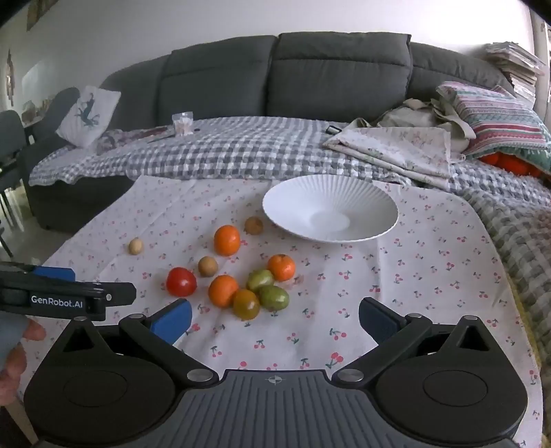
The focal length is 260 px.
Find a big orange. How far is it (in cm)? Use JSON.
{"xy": [222, 286], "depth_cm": 27.4}
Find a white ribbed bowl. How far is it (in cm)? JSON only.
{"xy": [318, 207], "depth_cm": 44.3}
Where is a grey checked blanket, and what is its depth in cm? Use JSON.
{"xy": [236, 146], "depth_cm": 59.6}
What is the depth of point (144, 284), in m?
0.319
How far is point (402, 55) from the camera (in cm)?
74.4
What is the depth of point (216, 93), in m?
0.997
